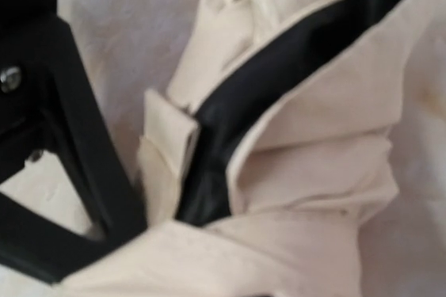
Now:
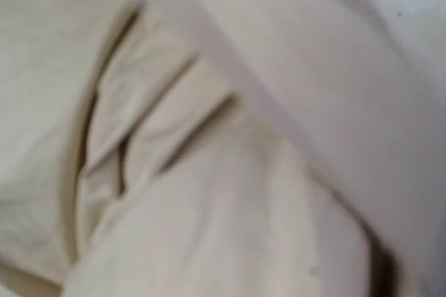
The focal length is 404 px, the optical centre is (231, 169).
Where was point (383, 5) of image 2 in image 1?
out of view
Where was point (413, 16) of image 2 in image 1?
out of view
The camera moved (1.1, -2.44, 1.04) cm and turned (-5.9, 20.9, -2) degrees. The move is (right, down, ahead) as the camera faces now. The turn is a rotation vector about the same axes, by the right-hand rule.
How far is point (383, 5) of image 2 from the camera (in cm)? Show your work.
Same point in image 1: out of view, so can't triangulate
Depth by eye ≈ 13.3 cm
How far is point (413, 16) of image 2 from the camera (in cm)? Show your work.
Same point in image 1: out of view, so can't triangulate
Depth by eye ≈ 13.2 cm
